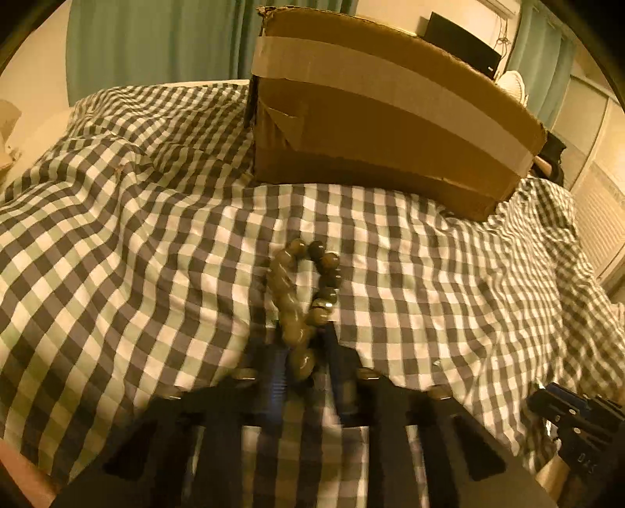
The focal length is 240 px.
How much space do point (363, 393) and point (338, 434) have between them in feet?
0.149

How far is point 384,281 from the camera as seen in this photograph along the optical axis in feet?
0.502

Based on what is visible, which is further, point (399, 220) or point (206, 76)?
point (206, 76)

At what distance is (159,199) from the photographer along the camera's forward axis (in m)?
0.155

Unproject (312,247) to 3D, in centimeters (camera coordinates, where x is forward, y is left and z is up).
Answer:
(14.8, -0.6, 1.2)

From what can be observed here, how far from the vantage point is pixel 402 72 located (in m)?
0.111

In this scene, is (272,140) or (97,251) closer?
(97,251)

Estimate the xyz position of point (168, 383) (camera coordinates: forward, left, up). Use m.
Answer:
(0.098, 0.068, -0.059)

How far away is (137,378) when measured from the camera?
92mm

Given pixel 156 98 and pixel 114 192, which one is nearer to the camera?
pixel 114 192

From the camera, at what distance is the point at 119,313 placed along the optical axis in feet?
0.347

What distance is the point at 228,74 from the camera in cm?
147.9

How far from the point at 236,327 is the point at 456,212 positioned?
0.788 feet

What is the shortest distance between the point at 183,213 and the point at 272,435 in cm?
14.7

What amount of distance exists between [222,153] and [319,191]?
121 millimetres

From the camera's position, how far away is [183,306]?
0.121m

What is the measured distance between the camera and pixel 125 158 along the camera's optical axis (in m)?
0.132

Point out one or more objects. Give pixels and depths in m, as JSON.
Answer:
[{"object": "taped cardboard box", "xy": [390, 117], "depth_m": 0.140}, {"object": "checked cloth", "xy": [116, 234], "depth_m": 0.124}]
